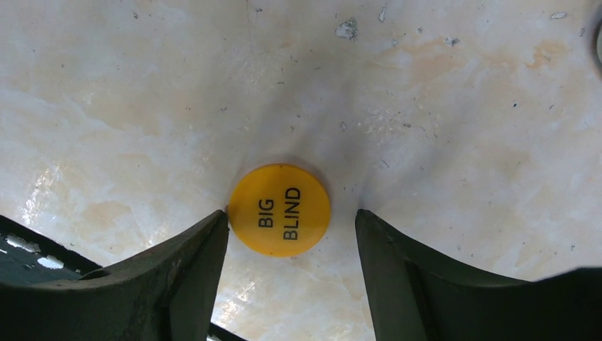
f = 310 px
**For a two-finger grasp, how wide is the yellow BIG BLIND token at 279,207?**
around 4.8 cm

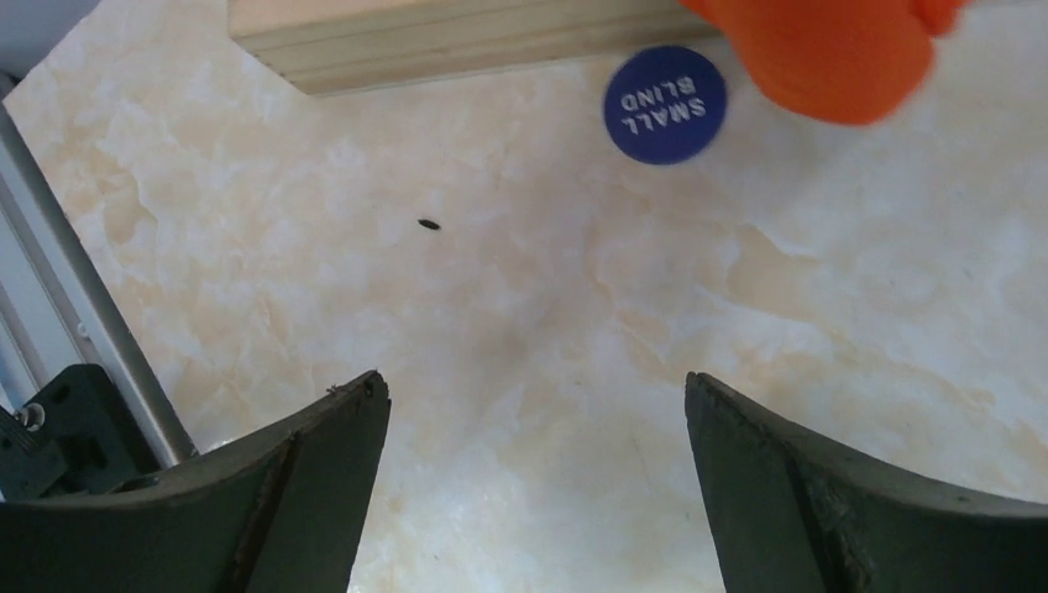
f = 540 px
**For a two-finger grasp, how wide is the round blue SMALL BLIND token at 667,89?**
around 4.7 cm

